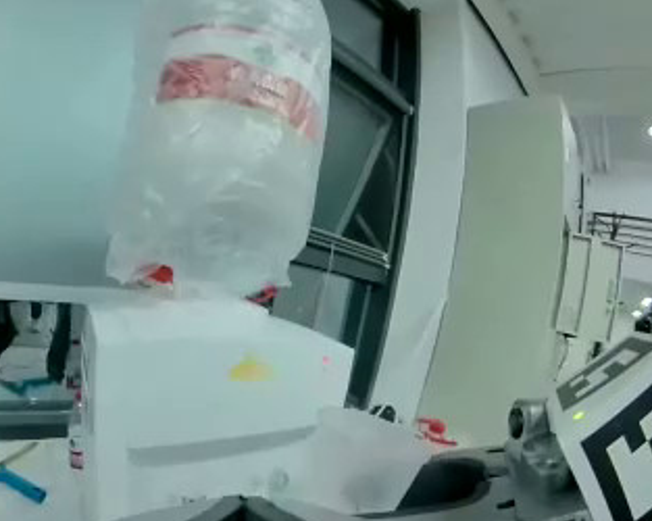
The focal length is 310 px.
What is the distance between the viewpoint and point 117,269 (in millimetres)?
286

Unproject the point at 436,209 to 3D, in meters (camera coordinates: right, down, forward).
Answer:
(0.498, -0.238, 1.490)

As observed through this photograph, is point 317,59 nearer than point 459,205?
Yes

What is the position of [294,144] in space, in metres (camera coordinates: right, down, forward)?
(-0.032, -0.134, 0.370)

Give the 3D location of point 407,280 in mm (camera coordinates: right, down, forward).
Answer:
(379, 85, 1514)

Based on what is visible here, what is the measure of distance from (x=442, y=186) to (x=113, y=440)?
155.8 cm

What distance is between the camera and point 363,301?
63.47 inches

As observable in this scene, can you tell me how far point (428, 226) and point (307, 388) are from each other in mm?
1305

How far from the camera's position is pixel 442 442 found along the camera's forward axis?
100.7cm

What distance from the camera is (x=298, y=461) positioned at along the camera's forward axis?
364mm

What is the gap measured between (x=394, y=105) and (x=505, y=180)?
24.20 inches

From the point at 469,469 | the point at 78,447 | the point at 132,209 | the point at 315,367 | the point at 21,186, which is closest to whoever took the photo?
the point at 469,469

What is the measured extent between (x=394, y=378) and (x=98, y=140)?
4.840ft

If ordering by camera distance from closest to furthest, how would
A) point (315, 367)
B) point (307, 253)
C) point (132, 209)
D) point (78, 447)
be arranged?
point (132, 209)
point (315, 367)
point (78, 447)
point (307, 253)

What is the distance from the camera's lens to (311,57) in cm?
38.5

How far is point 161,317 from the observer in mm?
249

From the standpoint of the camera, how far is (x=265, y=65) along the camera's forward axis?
333 millimetres

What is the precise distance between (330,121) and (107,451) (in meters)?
1.492

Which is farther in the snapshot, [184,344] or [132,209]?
[132,209]

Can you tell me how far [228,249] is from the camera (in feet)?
1.094

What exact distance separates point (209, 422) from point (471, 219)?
137.0cm

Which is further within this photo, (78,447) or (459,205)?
(459,205)

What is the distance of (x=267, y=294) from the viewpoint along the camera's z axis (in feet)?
1.517
